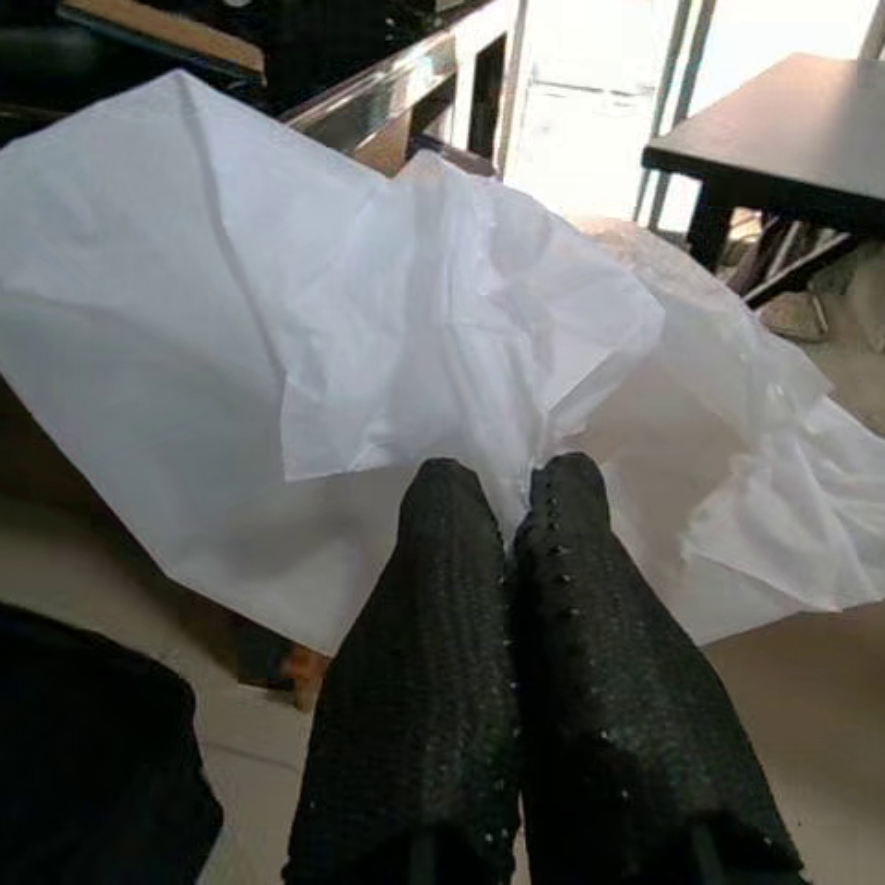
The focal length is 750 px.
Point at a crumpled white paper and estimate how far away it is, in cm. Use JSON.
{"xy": [316, 332], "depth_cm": 10.5}
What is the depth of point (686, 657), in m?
0.06
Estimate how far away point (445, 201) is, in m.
0.12
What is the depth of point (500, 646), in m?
0.06
